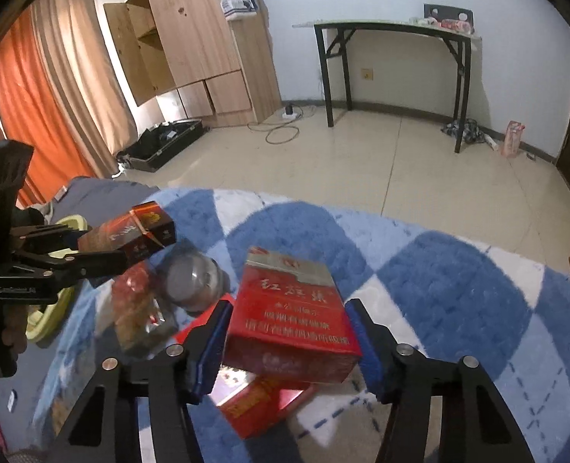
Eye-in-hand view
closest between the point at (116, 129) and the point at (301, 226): point at (301, 226)
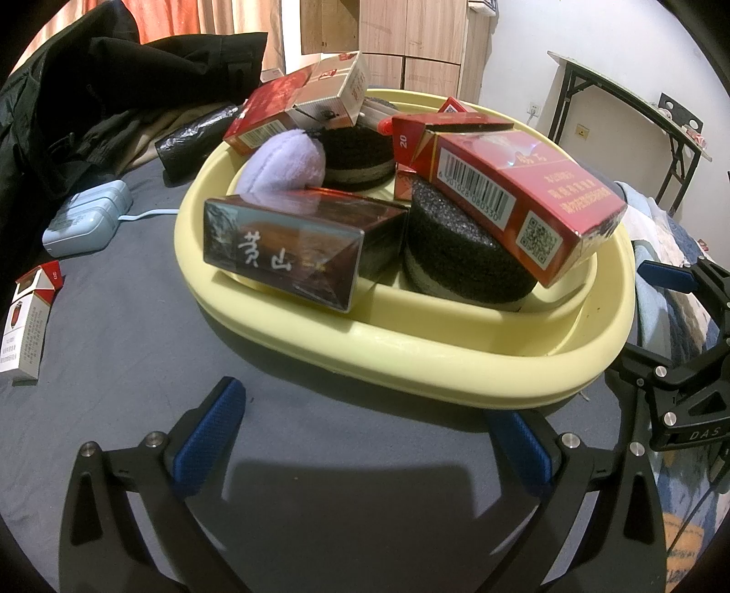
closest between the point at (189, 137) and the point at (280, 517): point at (280, 517)
